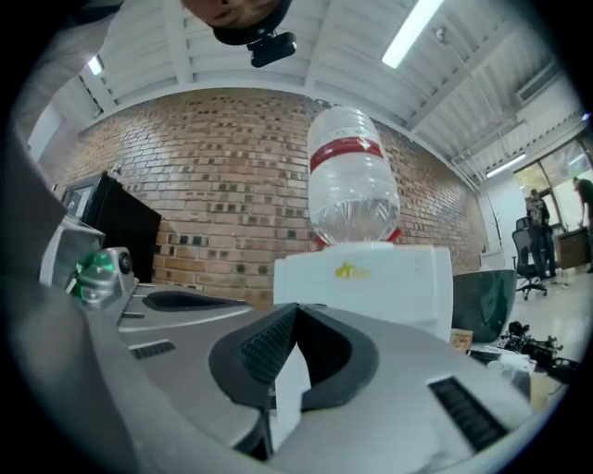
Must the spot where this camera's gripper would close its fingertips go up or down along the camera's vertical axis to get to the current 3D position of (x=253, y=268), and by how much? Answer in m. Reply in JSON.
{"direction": "down", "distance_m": 0.115}

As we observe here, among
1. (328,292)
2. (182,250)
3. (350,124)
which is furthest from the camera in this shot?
(182,250)

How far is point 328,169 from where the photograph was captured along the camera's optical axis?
0.311 metres

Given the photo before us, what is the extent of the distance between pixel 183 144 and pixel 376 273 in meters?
1.227

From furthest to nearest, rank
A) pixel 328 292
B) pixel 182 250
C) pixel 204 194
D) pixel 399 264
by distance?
pixel 204 194 > pixel 182 250 > pixel 328 292 > pixel 399 264

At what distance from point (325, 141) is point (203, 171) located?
0.738m

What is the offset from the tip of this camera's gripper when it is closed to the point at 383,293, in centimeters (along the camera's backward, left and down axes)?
(-6.4, -13.0, 3.3)

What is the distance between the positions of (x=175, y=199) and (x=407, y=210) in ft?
5.435

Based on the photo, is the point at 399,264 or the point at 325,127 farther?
the point at 325,127

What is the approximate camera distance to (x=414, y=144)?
1.433 meters

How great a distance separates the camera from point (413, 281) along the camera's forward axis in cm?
15.4

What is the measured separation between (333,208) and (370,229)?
0.302ft

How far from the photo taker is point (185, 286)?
547mm

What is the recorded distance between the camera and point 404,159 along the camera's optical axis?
1.206 metres

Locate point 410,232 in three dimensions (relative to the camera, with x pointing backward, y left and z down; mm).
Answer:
(-947, -914, -3)

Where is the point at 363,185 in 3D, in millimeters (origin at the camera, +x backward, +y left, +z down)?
(-265, -139, -99)

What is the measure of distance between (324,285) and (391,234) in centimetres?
21.8

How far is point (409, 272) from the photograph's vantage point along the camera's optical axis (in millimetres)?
160

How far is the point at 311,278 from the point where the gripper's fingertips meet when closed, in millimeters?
126

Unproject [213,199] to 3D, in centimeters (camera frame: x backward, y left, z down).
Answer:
(-67.6, 44.6, -18.1)

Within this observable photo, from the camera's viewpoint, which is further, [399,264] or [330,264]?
[330,264]

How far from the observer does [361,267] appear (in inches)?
7.60

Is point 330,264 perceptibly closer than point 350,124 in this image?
Yes

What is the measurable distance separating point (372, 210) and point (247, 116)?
3.899 feet

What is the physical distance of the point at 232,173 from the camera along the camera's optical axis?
732 mm

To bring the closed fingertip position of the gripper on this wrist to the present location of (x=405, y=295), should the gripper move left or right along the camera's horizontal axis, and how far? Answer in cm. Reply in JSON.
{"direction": "right", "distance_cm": 15.8}

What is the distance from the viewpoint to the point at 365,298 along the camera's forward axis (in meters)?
0.181
